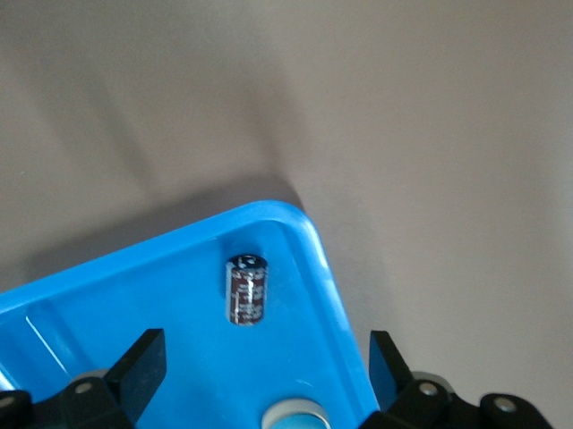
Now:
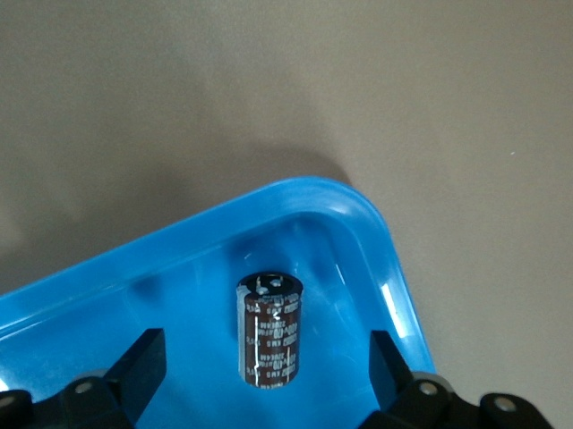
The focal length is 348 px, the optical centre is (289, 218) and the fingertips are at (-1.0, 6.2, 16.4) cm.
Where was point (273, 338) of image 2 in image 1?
[248, 294]
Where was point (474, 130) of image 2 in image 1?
[380, 168]
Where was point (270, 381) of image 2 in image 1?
[245, 321]
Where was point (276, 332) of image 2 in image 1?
[249, 291]
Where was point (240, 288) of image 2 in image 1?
[228, 263]
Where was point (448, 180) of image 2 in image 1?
[363, 199]
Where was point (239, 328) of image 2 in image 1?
[227, 287]
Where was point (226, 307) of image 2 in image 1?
[219, 274]
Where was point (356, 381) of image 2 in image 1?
[304, 328]
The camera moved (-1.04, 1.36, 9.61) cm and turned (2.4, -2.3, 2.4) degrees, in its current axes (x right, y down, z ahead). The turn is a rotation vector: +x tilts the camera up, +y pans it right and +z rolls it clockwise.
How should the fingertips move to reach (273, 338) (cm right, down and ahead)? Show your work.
In image 1: (248, 294)
Lens distortion: small
With the camera's turn undone = (248, 294) rotated by (-2.4, 2.3, -2.4) degrees = (265, 310)
Disparity in y = 310 - 338 = -28 px
Pixels from centre = 310 - 218 = 92 px
Depth = (focal length × move down - pixels from centre × move ahead) / disparity = (348 × 1.36 - 92 × 9.61) / (-28) = (473.28 - 884.12) / (-28) = -410.84 / (-28) = 14.7 cm
Right of the camera = (x - centre x) × depth / focal length = (273 - 289) × 14.7 / 348 = -0.7 cm
Down from the camera = (y - centre y) × depth / focal length = (338 - 218) × 14.7 / 348 = 5.1 cm
From the fingertips = (right, down, depth) - fingertips = (-0.7, 5.1, 14.7) - (-1.0, 6.2, 16.4) = (0.3, -1.1, -1.7) cm
Would closing now pinch that exact spot? maybe
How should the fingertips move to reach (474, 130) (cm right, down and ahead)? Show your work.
In image 1: (380, 168)
Lens distortion: small
With the camera's turn undone = (380, 168) rotated by (-2.4, 2.3, -2.4) degrees = (393, 178)
Disparity in x = 393 - 474 = -81 px
Pixels from centre = 393 - 289 = 104 px
Depth = (focal length × move right - pixels from centre × move ahead) / disparity = (348 × (-1.04) - 104 × 9.61) / (-81) = (-361.92 - 999.44) / (-81) = -1361.36 / (-81) = 16.8 cm
Right of the camera ≈ 9.1 cm
Down from the camera ≈ -4.3 cm
From the fingertips = (right, down, depth) - fingertips = (9.1, -4.3, 16.8) - (-1.0, 6.2, 16.4) = (10.1, -10.5, 0.4) cm
Would closing now pinch that exact spot? no
